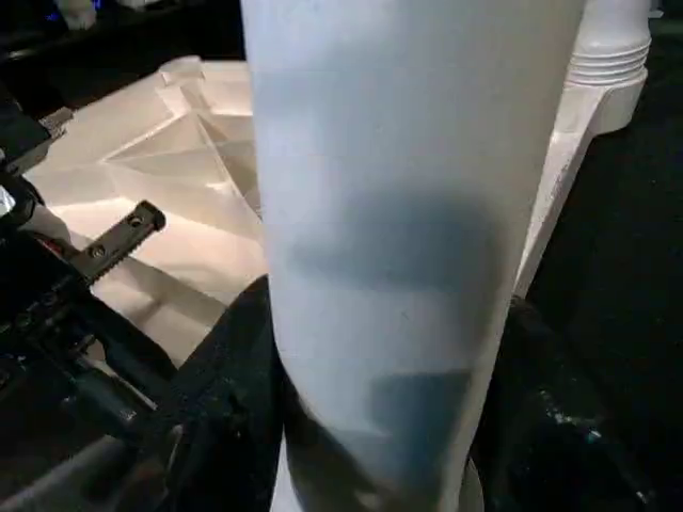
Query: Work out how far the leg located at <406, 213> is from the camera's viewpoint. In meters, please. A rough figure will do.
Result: About 0.05 meters.
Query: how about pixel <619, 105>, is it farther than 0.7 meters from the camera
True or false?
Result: False
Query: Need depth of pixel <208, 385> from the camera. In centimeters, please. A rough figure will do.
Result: 6 centimeters.
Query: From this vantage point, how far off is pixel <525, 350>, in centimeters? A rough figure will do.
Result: Close to 7 centimeters.
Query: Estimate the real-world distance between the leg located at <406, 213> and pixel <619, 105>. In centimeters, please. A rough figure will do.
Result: I'd say 40 centimeters.
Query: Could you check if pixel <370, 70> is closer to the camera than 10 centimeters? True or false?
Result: True
